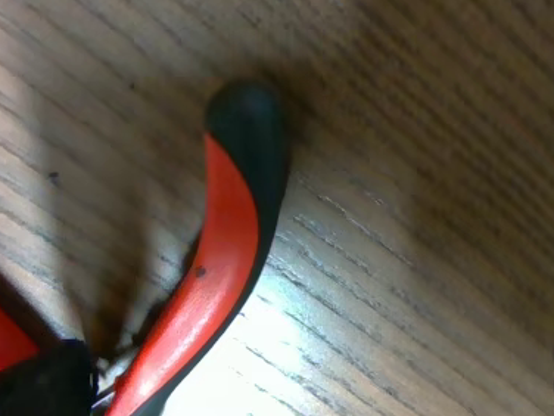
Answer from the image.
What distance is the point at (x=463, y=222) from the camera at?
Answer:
8.8 cm.
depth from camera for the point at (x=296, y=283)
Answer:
9.6 cm.
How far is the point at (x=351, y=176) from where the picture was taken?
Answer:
8.8 cm.
